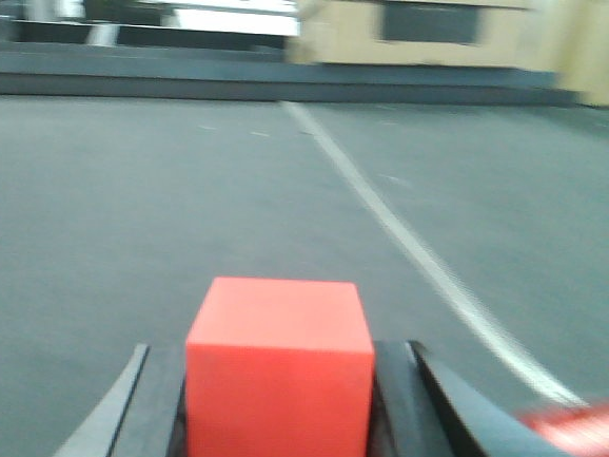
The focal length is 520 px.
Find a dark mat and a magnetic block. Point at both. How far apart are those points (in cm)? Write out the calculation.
Dark mat: pixel (93, 211), depth ~ 63.9 cm
Magnetic block: pixel (278, 385), depth ~ 9.8 cm
Difference in the image plane ~ 22.6 cm
Depth difference = 63.9 - 9.8 = 54.1 cm
Straight-line distance = sqrt(difference in the image plane**2 + depth difference**2) = sqrt(22.6**2 + 54.1**2) = 58.6 cm
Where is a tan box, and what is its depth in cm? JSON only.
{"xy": [430, 32], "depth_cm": 115.7}
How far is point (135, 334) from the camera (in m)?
0.448
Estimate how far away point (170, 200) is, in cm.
68.6
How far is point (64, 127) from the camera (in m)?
0.882
